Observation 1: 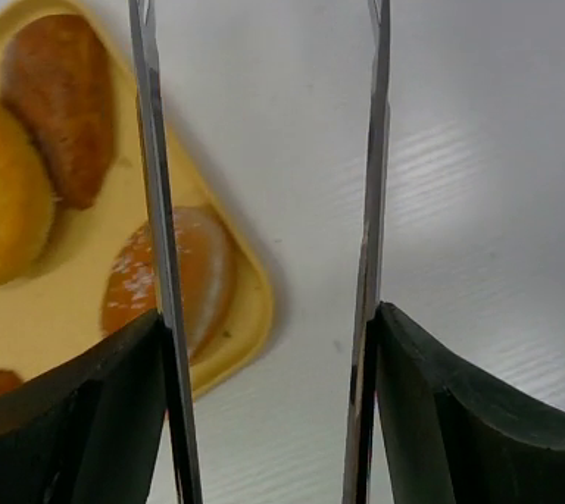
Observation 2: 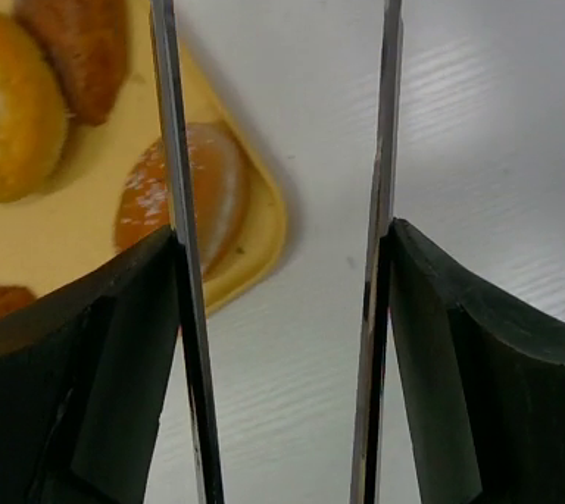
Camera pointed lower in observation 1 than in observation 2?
no
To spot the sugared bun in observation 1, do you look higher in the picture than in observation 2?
no
